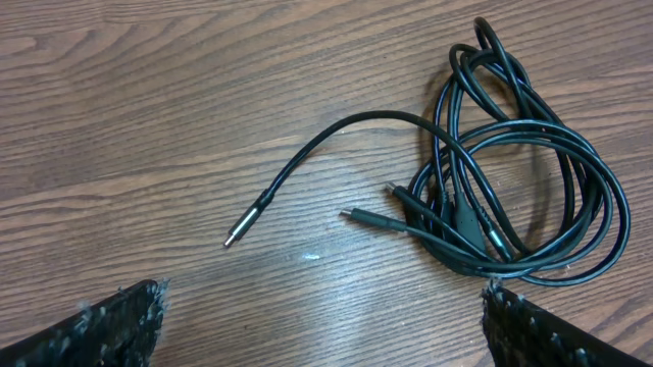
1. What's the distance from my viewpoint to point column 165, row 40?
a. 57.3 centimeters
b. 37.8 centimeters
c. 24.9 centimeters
c.
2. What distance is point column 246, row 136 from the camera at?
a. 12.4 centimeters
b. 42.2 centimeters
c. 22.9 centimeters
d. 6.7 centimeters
c.
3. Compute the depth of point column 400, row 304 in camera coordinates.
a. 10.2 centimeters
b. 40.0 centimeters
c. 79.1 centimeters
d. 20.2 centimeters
d.
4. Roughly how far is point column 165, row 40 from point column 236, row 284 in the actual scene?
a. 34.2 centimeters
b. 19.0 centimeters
b.
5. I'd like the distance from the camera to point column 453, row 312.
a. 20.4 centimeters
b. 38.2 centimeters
a.
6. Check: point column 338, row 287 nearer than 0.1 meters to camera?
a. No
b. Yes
a.
